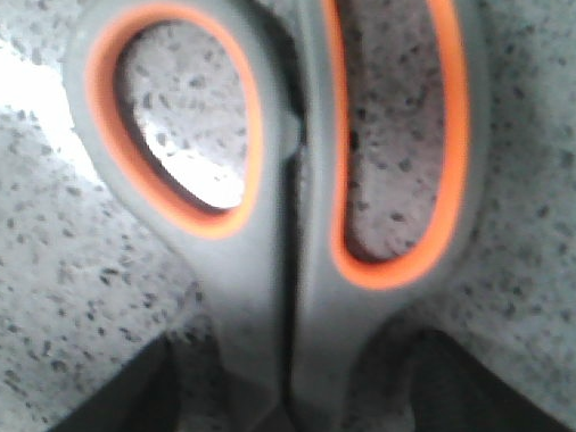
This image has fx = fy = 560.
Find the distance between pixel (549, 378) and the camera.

About 121 mm

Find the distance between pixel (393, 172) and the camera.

About 113 mm

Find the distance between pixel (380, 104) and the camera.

About 110 mm

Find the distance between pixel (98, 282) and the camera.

About 118 mm

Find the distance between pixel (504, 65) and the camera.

About 109 mm

